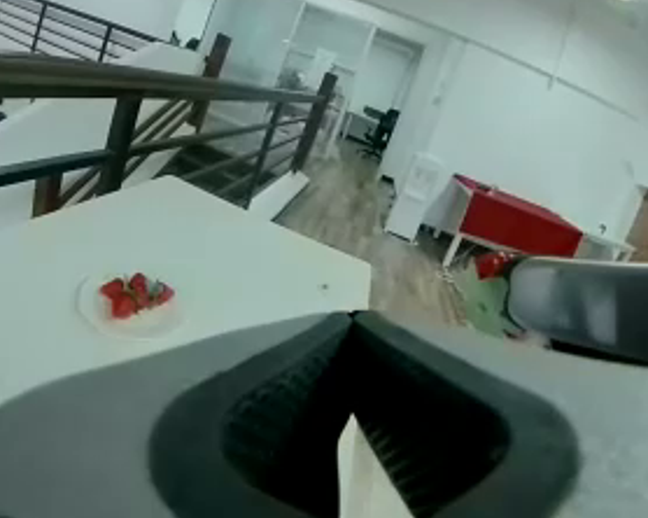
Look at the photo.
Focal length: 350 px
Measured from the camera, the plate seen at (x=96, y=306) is 47 centimetres away.
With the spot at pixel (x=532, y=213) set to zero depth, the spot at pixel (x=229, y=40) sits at 61 centimetres.
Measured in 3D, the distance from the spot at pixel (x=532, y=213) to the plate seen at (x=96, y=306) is 322 centimetres.
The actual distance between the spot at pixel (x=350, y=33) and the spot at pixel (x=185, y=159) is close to 336 centimetres.
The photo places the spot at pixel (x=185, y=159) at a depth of 363 centimetres.
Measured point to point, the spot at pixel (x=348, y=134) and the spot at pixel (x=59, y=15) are 536 centimetres apart.
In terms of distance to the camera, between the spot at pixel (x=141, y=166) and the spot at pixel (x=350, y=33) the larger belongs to the spot at pixel (x=350, y=33).
